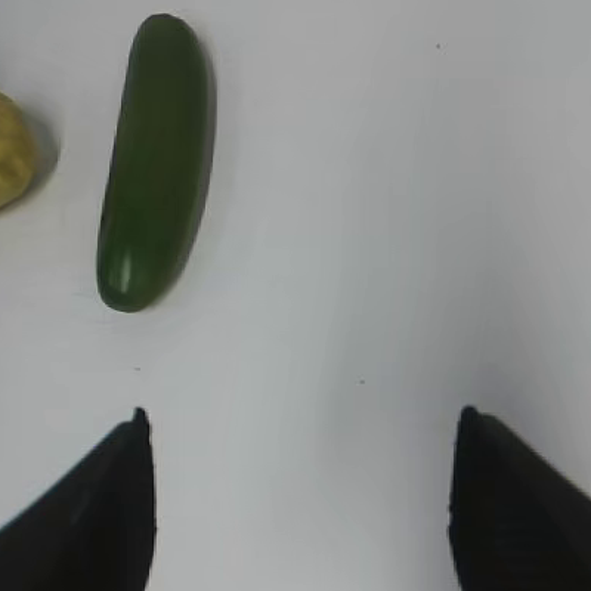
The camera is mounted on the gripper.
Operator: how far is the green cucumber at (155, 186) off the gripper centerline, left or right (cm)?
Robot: 7.0 cm to the left.
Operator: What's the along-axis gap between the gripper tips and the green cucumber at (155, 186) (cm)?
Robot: 26.8 cm.
